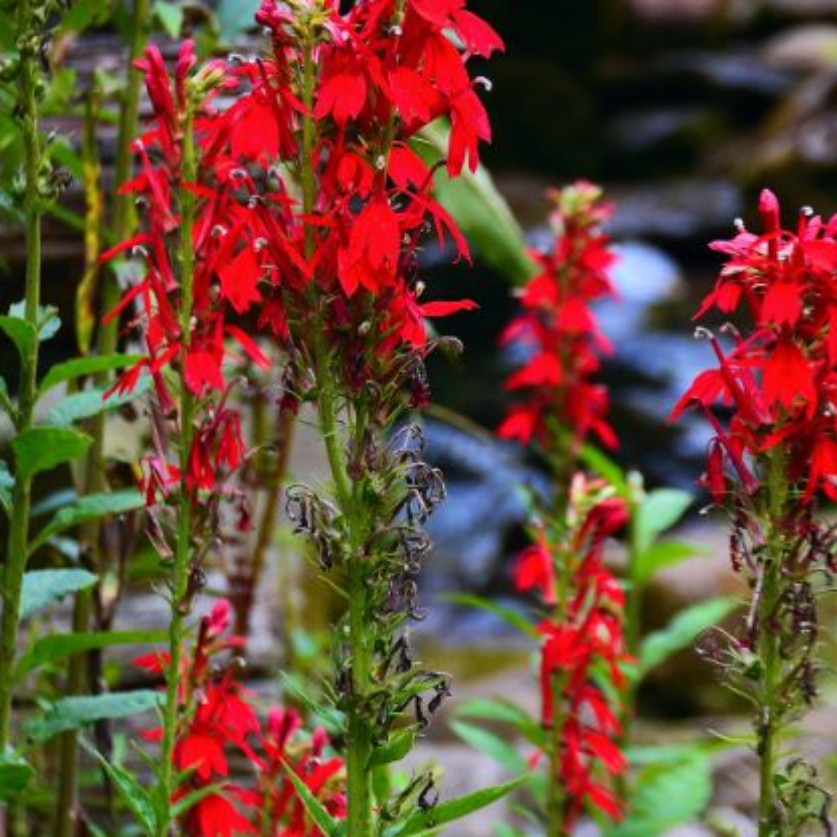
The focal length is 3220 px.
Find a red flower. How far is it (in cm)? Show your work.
Location: (582, 648)
Edges: (574, 477), (574, 825)
Apparent size = 825 - 477 = 348 px
Real size ≈ 15.9 cm
Distance = focal length × real size / apparent size = 3220 × 15.9 / 348 = 147.1 cm
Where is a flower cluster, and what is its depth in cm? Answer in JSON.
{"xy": [367, 129], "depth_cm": 116.4}
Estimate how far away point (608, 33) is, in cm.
433.7
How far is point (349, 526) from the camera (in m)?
1.171
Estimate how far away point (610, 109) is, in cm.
432.9
